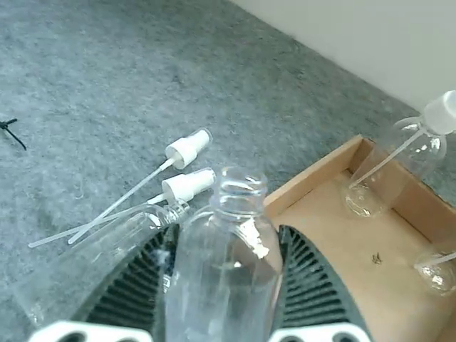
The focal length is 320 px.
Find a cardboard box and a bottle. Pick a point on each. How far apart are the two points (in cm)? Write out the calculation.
Cardboard box: at (401, 310), depth: about 23.8 cm
Bottle: at (414, 144), depth: about 22.0 cm
Gap in the image plane: about 12.1 cm
Depth gap = 23.8 - 22.0 = 1.8 cm
Total distance = sqrt(gap in the image plane^2 + depth gap^2) = sqrt(12.1^2 + 1.8^2) = 12.2 cm
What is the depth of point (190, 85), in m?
0.34
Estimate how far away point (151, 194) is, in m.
0.26
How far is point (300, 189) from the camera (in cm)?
25.7
